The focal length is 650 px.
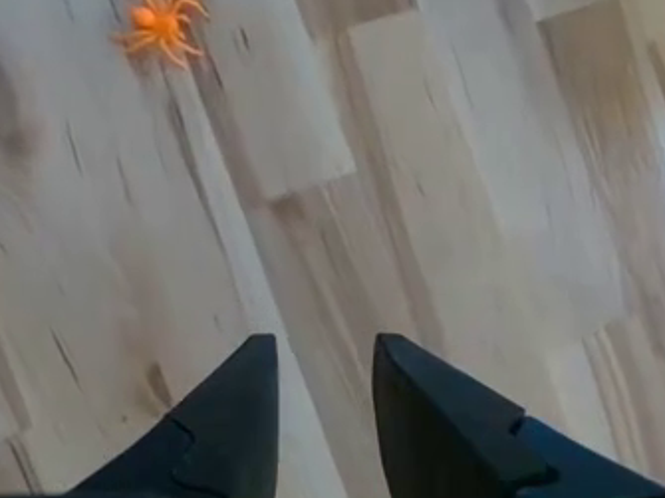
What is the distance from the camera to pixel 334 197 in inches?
9.01

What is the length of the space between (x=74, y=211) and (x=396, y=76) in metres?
0.123

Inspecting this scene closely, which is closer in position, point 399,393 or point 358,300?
point 399,393

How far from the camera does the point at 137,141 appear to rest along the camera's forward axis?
0.211 meters

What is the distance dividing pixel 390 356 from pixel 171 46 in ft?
0.517

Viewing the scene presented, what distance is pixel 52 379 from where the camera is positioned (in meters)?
0.200

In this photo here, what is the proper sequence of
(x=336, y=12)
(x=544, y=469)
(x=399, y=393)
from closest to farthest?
1. (x=544, y=469)
2. (x=399, y=393)
3. (x=336, y=12)

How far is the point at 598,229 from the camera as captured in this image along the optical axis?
25.7 centimetres

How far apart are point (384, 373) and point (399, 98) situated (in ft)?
0.513

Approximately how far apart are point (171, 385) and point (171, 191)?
65 millimetres

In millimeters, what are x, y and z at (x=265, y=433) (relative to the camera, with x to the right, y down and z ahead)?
(-8, 22, 77)

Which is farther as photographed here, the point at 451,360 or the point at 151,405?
the point at 451,360

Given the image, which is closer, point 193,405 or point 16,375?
point 193,405

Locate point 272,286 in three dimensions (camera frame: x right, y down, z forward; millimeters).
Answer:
(-21, 13, 221)

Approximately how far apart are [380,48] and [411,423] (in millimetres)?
177

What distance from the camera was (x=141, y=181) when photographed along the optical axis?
211 millimetres

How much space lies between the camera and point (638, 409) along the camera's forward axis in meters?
0.258

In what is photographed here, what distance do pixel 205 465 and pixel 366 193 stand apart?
0.176 meters

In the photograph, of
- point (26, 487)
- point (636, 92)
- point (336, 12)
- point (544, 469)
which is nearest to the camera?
point (544, 469)

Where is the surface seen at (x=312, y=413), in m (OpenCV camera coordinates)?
(-0.007, 0.057, 0.223)

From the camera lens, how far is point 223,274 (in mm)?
217

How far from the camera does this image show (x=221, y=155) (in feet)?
0.716

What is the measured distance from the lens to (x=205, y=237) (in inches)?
8.48
